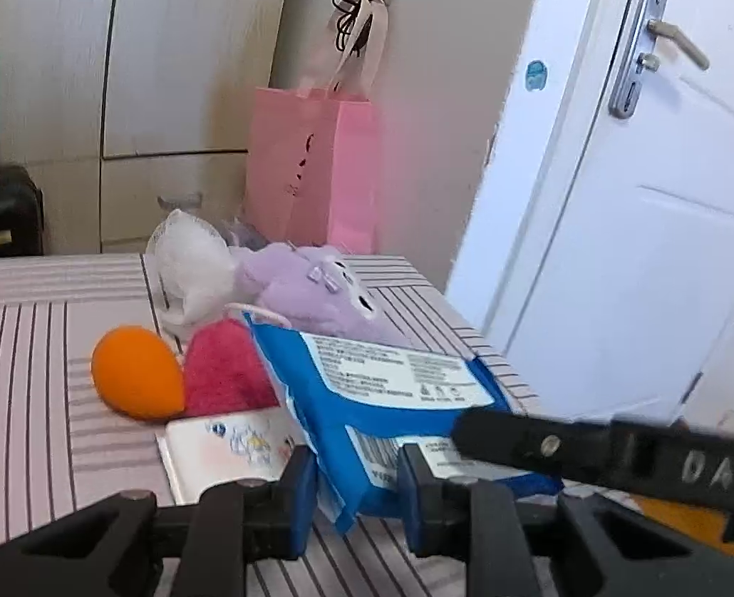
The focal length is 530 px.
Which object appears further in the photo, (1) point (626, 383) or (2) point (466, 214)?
(1) point (626, 383)

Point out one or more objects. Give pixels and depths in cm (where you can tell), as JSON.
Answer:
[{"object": "orange sponge", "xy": [137, 372], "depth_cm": 21.8}, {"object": "white door", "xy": [667, 180], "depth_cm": 74.0}, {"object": "white mesh puff", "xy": [190, 265]}, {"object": "white packet", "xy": [233, 447], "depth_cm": 20.6}, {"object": "pink paper bag", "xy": [311, 172], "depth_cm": 79.2}, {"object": "blue wipes packet", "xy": [389, 408], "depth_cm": 18.0}]

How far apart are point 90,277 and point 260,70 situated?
85.4 cm

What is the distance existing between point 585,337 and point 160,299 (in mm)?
741

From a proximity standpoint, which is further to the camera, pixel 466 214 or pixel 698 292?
pixel 698 292

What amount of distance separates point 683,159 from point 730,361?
746mm

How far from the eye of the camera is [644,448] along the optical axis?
0.11 meters

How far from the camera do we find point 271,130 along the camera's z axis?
0.88m

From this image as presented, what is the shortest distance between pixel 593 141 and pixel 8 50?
3.144 ft

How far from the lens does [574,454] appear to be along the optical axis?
13.2 cm

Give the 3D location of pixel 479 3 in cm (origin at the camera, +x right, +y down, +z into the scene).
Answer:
(13.8, -35.9, 56.7)

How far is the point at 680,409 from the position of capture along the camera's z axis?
1294 mm

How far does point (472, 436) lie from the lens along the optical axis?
16.2cm

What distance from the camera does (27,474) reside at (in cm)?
18.5

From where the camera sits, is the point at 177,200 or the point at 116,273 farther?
the point at 177,200

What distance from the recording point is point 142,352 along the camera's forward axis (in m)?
0.22

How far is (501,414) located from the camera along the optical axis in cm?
15.8

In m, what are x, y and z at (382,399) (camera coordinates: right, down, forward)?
(0.005, 0.035, 0.183)
